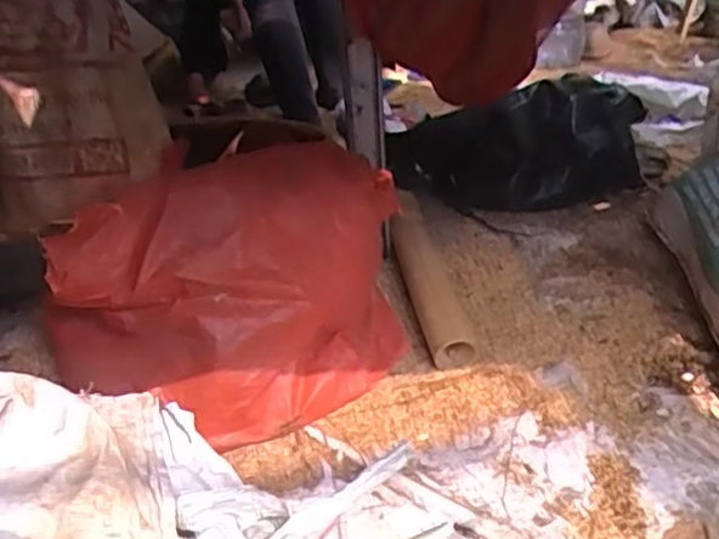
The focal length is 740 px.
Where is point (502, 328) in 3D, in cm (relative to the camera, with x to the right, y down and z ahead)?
(25.3, 10.4, 131.6)

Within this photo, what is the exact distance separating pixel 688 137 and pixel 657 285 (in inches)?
23.68

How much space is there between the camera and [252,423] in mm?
1040

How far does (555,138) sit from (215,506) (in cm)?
110.2

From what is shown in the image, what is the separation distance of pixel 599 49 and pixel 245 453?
1.922 meters

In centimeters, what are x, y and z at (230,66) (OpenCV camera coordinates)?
(-42.9, -67.4, 246.4)

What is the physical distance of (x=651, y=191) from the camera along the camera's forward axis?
5.324ft

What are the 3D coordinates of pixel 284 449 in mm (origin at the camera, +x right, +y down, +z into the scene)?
(-107, 258, 1062)

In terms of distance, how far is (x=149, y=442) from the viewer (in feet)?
2.658

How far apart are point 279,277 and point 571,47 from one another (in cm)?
171.1

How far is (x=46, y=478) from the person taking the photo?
0.672 metres

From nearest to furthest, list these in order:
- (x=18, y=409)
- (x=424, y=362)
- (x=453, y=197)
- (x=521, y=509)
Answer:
(x=18, y=409)
(x=521, y=509)
(x=424, y=362)
(x=453, y=197)

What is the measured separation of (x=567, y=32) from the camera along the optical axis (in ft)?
7.608

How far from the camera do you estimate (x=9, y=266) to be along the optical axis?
1.116 meters

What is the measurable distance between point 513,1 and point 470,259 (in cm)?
48.2

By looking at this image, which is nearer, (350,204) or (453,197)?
(350,204)

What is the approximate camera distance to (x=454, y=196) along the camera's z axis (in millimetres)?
1633

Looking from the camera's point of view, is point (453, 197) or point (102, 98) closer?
point (102, 98)

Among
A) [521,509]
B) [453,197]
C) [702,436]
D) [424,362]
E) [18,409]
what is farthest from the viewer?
[453,197]

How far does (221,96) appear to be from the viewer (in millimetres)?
2359

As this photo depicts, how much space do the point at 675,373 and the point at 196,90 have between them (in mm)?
1571

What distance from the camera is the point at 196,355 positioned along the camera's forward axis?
101.3 cm

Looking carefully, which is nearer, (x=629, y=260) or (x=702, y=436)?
(x=702, y=436)
